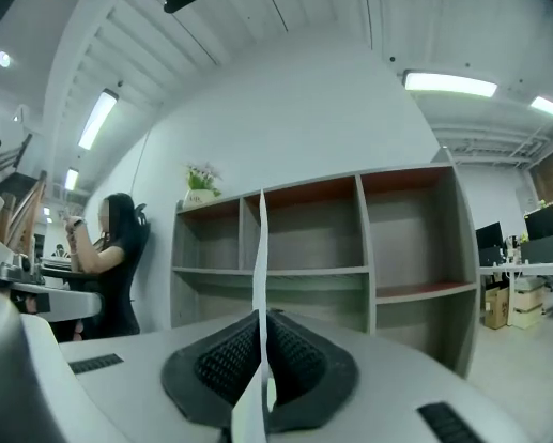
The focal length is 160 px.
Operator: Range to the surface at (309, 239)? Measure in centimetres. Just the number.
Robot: 49.7
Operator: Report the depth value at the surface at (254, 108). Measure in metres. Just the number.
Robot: 0.767
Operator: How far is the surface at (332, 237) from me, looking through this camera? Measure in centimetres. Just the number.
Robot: 47.4
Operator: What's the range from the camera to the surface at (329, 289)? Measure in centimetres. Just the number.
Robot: 43.2
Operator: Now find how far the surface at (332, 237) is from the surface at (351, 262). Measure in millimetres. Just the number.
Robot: 94
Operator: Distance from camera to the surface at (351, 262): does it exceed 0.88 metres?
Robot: No.
